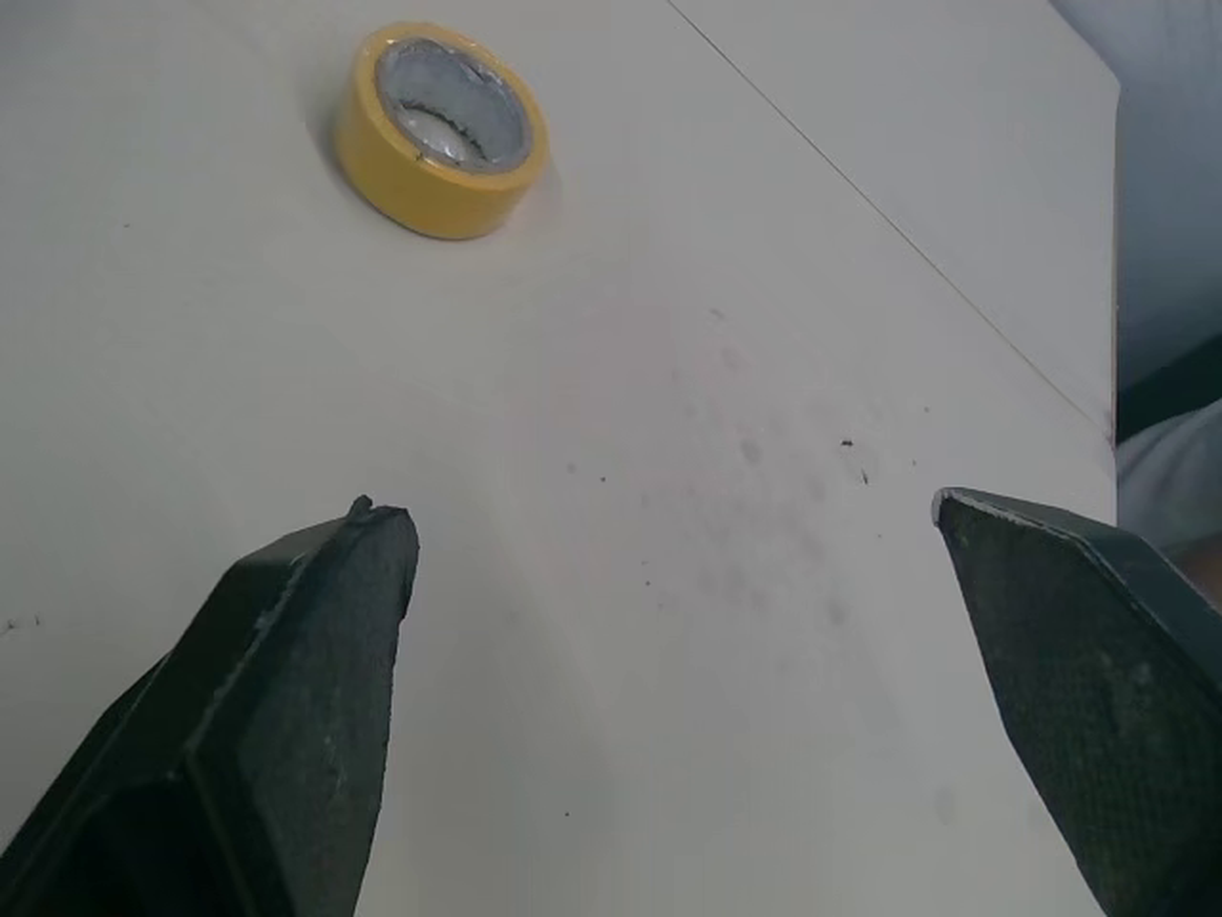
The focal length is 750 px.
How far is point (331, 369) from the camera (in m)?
0.136
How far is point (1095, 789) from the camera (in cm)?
6.9
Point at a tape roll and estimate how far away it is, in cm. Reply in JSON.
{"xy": [440, 128], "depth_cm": 17.3}
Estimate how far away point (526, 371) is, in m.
0.162
